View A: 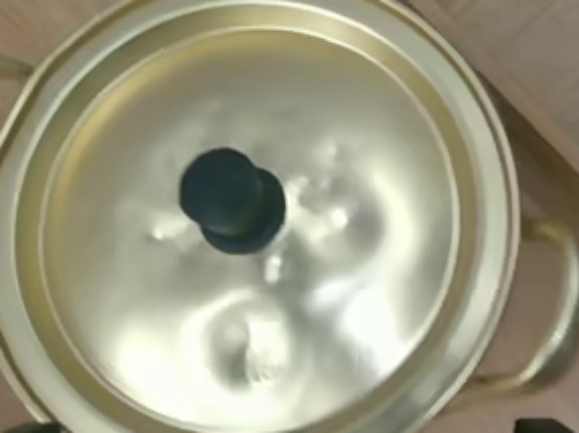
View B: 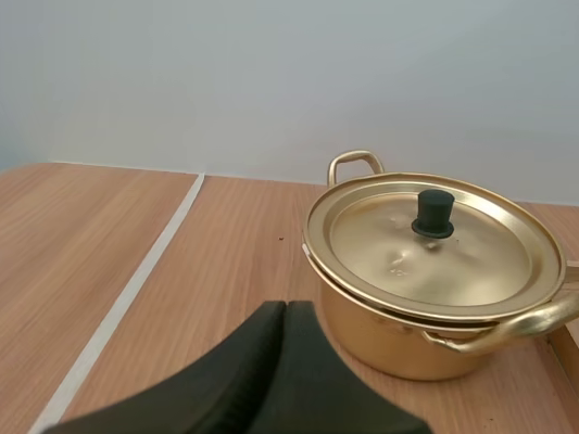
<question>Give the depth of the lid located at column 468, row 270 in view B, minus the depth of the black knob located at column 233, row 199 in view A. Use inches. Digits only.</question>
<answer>1.5</answer>
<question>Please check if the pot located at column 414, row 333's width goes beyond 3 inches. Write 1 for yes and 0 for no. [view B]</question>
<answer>1</answer>
